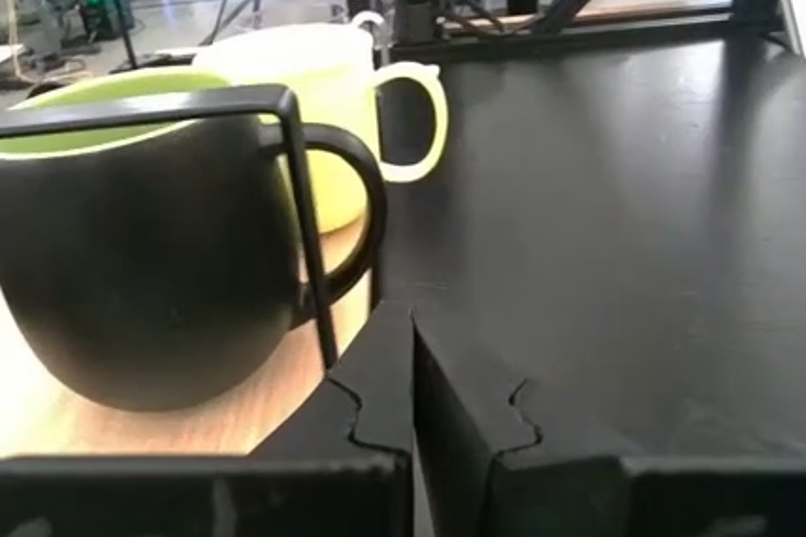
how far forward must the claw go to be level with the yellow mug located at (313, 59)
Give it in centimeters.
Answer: About 18.7 centimeters
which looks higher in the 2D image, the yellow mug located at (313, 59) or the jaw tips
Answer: The yellow mug located at (313, 59)
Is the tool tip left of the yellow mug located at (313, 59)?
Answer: No
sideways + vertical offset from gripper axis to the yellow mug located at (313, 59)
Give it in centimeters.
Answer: Left by 2.9 centimeters, up by 3.2 centimeters
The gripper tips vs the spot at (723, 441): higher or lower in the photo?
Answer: Higher
